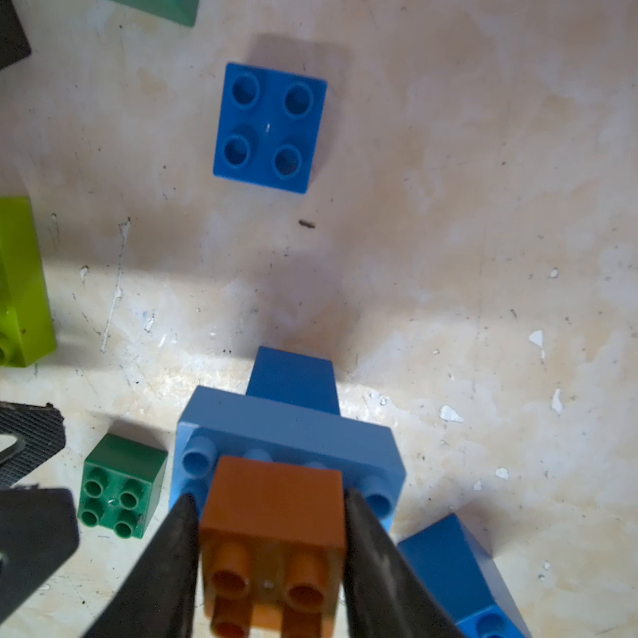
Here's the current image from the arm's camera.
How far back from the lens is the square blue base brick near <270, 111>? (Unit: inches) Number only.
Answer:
4
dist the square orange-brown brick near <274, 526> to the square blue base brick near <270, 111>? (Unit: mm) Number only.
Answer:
107
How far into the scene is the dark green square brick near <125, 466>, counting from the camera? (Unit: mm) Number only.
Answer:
159
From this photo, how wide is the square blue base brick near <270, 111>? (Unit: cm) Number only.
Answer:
3
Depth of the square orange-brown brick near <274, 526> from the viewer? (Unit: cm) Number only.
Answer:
8
